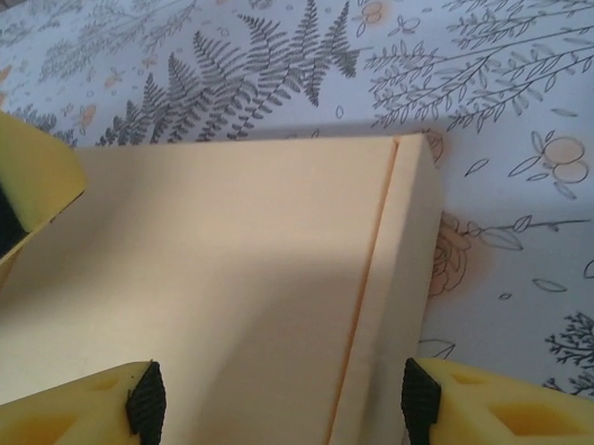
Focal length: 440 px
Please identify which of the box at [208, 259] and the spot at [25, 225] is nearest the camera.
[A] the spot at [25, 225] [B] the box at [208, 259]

A

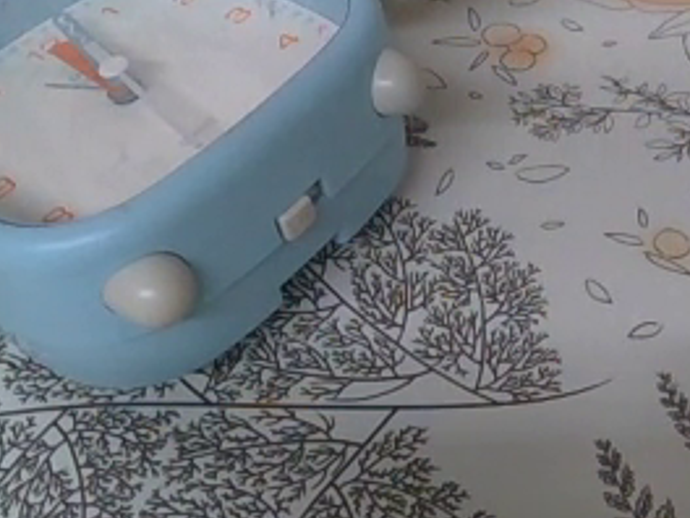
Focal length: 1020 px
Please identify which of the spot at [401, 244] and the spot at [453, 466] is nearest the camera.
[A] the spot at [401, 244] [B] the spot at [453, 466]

B

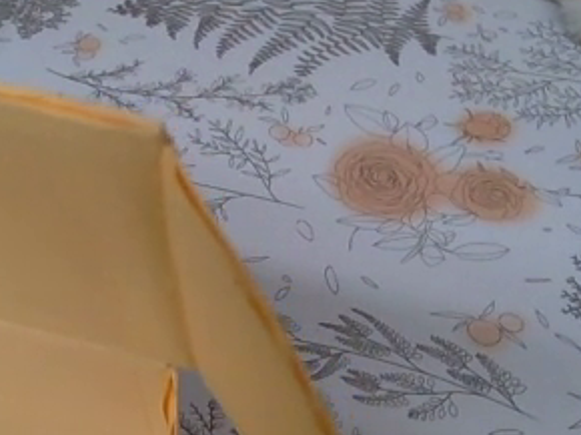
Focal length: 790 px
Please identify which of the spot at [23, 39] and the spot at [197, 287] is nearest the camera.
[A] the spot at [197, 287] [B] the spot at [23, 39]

A

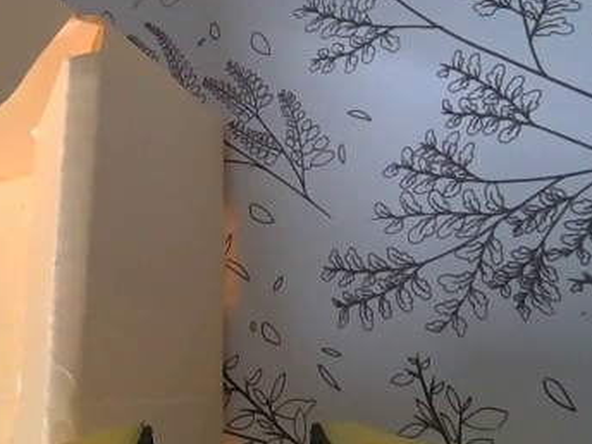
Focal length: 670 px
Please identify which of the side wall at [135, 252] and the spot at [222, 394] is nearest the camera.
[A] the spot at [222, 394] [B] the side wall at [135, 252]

B

